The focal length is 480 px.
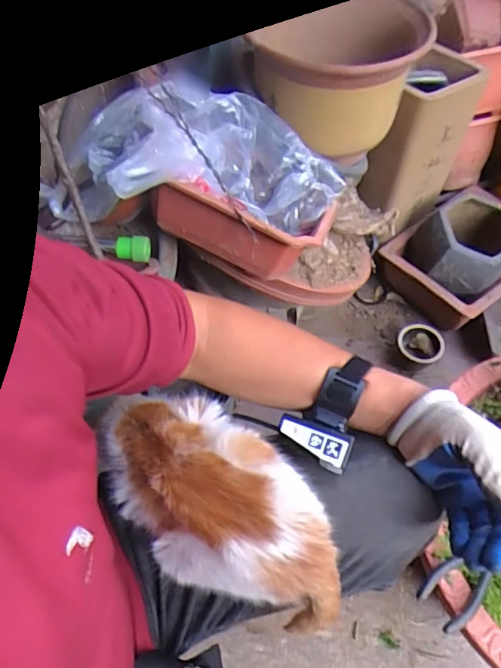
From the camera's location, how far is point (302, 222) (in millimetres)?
745

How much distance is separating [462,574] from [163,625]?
0.324 m

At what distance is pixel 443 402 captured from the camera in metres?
0.416

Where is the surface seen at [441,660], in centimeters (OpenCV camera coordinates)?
(27.9, 47.9, 70.6)

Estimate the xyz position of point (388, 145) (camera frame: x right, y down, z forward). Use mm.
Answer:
(245, -334, 855)

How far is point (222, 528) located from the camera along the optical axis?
0.341m

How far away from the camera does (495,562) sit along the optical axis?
0.351 meters

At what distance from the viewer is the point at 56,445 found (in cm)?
26.7

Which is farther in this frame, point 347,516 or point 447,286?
point 447,286

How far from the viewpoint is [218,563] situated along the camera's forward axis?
0.347 meters

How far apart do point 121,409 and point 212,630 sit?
25.4cm

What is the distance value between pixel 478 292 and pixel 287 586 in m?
0.756

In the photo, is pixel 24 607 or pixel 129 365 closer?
pixel 24 607

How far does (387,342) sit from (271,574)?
0.771 metres

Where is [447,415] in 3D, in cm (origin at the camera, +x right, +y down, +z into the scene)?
(16.5, 6.8, 40.4)

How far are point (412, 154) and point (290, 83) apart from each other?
0.932 feet

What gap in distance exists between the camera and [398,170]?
3.008 feet

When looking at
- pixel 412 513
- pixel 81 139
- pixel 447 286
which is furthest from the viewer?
pixel 447 286

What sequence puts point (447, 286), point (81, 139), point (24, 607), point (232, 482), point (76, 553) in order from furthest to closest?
point (447, 286), point (81, 139), point (232, 482), point (76, 553), point (24, 607)

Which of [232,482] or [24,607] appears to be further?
[232,482]

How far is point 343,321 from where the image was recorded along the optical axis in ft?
3.501

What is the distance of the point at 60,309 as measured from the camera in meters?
0.287

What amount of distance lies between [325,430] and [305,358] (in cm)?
6.9
